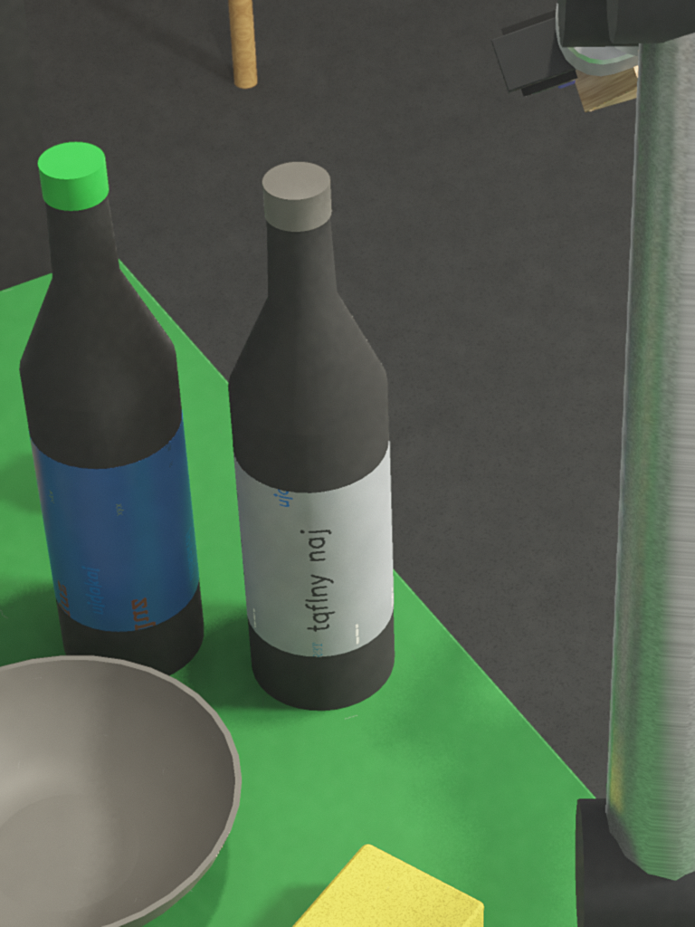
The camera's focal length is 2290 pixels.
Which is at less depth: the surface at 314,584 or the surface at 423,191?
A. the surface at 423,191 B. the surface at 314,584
B.
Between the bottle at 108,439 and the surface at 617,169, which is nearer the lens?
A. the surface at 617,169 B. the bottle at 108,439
B.
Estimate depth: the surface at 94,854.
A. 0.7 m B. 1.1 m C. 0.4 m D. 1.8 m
B.
